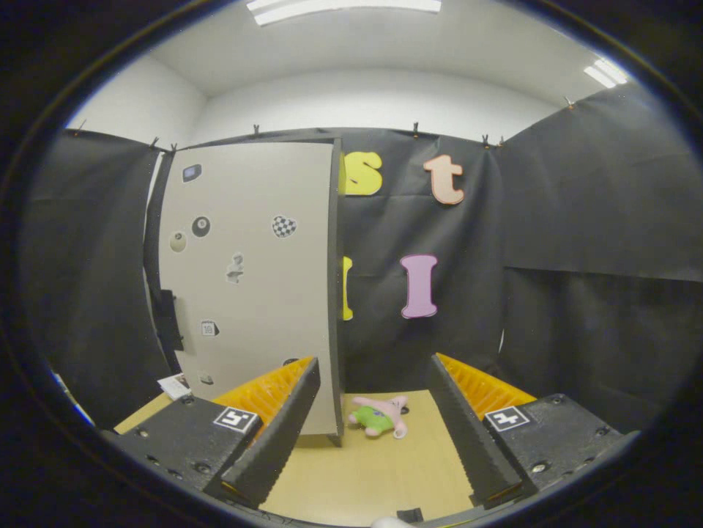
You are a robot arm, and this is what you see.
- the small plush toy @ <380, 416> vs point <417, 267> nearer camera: The small plush toy @ <380, 416>.
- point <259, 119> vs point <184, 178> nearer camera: Point <184, 178>.
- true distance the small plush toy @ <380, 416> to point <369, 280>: 0.644 meters.
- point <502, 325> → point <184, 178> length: 1.346 meters.
